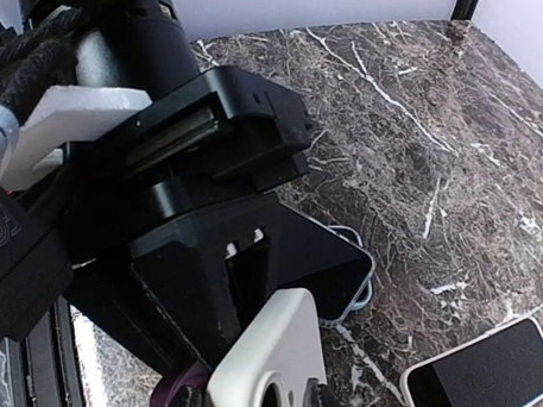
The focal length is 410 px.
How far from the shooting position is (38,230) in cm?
6.4

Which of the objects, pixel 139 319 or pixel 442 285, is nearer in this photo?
pixel 139 319

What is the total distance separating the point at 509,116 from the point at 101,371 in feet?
1.87

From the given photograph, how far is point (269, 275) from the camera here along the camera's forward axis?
0.446ft

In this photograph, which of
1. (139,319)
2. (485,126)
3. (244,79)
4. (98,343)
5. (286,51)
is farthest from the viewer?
(286,51)

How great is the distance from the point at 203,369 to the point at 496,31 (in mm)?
789

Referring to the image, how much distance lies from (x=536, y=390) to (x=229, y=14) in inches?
23.60

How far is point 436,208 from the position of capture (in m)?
0.39

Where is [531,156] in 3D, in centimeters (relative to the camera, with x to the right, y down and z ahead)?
(33.8, -5.9, 45.2)

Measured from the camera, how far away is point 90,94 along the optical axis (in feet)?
0.27

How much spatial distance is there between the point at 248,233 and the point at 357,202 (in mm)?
278

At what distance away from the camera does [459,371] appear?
11.16 inches

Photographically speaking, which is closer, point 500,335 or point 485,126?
point 500,335

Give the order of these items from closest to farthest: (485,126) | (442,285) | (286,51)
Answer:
(442,285) → (485,126) → (286,51)

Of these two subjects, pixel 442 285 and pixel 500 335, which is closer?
pixel 500 335

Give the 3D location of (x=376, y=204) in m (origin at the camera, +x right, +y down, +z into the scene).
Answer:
(0.101, 0.001, 0.386)

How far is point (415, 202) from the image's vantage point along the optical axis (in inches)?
15.42

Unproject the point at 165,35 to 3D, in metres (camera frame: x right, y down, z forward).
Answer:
(-0.033, -0.052, 0.116)

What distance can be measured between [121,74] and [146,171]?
3.1 cm

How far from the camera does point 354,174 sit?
0.41m

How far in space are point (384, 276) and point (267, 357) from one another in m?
0.26

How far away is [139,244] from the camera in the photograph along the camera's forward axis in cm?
9.9

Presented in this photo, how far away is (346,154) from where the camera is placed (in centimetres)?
42.0
